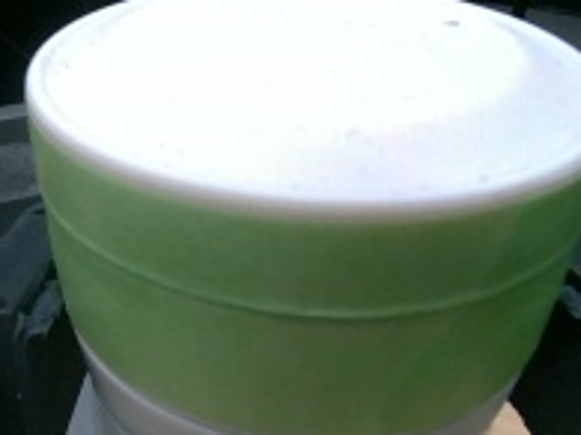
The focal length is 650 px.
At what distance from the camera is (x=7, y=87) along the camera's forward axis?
5.021 feet

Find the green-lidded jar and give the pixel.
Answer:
(323, 230)

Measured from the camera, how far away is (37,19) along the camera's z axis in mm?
1453

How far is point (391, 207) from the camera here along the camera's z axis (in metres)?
0.046

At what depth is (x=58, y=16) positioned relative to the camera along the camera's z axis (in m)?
1.463
